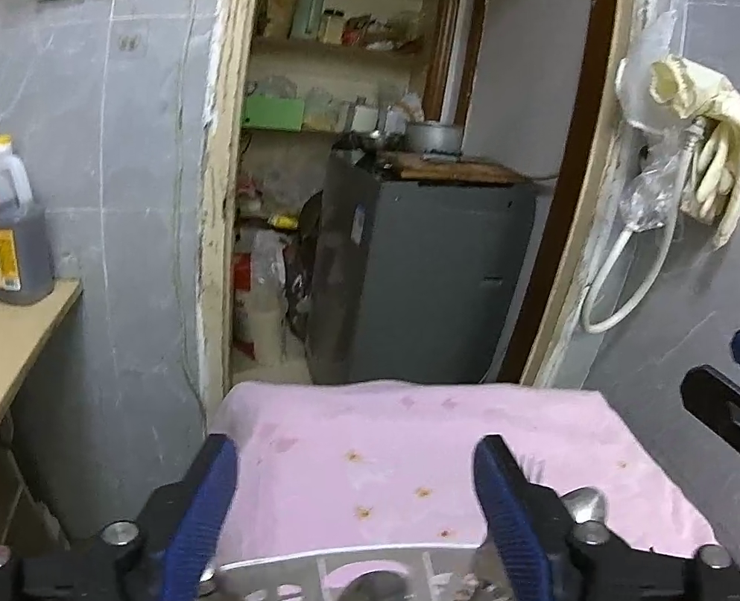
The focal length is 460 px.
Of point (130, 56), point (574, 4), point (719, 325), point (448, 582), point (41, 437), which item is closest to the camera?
point (448, 582)

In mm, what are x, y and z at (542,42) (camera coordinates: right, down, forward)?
(536, -806, 1194)

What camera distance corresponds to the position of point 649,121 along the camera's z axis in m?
0.66

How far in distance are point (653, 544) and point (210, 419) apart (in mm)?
769

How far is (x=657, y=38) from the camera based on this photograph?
61.4 cm

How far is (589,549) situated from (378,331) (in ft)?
3.84

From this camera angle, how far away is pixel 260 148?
186.4 centimetres

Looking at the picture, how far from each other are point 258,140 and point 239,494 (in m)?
1.75

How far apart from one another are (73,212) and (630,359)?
3.552 ft

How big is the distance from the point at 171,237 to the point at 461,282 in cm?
81.8

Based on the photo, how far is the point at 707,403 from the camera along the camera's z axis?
4.98 inches

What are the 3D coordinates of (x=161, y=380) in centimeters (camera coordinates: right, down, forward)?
(-37.8, 14.1, 76.3)

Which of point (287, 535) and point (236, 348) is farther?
point (236, 348)

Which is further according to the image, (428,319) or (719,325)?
(428,319)

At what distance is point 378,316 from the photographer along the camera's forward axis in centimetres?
121.7

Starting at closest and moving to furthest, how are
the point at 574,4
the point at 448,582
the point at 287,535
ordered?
the point at 448,582 → the point at 287,535 → the point at 574,4

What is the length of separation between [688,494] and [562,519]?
2.839 ft

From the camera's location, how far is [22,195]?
1.625ft

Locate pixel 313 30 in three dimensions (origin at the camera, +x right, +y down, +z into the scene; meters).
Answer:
(-0.223, -1.110, 1.641)

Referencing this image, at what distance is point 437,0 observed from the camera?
5.506ft

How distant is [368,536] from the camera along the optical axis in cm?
33.8

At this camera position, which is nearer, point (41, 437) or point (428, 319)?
point (41, 437)

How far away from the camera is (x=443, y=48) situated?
1.71 meters
